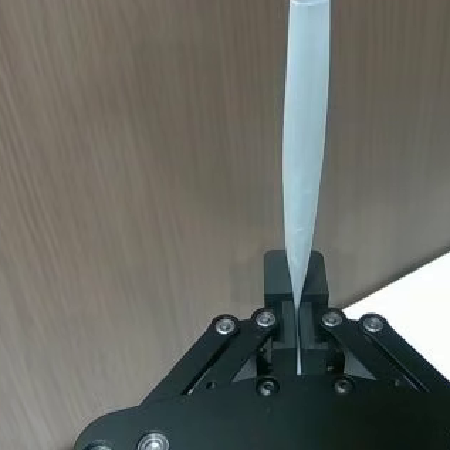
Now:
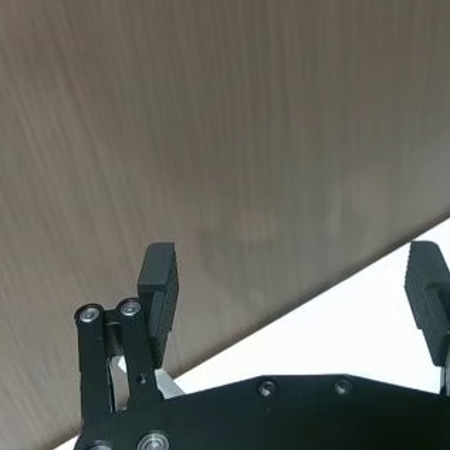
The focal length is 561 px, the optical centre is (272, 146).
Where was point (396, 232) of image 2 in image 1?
[403, 260]
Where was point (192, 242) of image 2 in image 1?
[222, 261]
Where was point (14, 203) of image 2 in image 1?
[80, 221]
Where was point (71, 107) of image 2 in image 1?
[132, 142]
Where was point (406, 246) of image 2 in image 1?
[411, 275]
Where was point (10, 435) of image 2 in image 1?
[56, 427]
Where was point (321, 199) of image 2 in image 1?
[336, 228]
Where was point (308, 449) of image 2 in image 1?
on the gripper
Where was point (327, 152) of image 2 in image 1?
[342, 187]
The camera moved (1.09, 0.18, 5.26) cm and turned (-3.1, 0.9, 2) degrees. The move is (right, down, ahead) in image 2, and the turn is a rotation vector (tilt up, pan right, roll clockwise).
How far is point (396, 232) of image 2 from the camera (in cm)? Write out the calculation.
Same point in image 1: (403, 260)
Lens distortion: small
With the camera's turn undone = (403, 260) rotated by (3.1, -0.9, -2) degrees = (396, 224)
Parallax in y = 224 - 232 = -8 px, too small to triangulate
Depth: about 48.7 cm
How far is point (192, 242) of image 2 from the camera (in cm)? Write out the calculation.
Same point in image 1: (222, 261)
Lens distortion: small
With the camera's turn undone = (222, 261) rotated by (3.1, -0.9, -2) degrees = (217, 232)
Parallax in x = 217 - 192 = 25 px
Pixels from centre = 217 - 272 = -55 px
Depth = (focal length * move right - pixels from centre * move ahead) / parallax = (561 * 1.09 - (-55) * 5.26) / 25 = (611.49 - (-289.3)) / 25 = 900.79 / 25 = 36.0 cm
